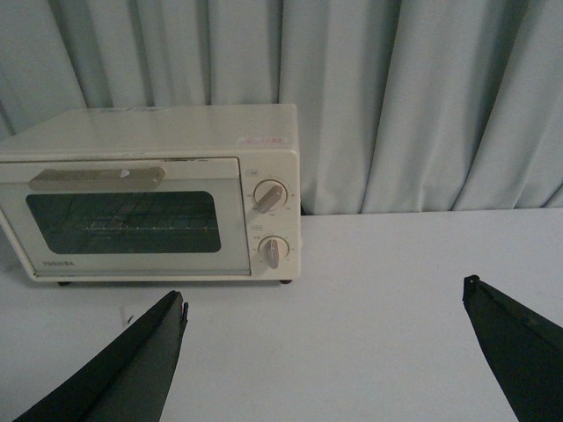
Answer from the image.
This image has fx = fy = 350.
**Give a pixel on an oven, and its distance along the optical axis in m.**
(149, 189), 0.35 m

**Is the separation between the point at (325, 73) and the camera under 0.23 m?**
no

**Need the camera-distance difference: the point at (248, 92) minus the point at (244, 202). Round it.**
~0.13 m

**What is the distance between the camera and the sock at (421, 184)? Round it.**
no sock visible

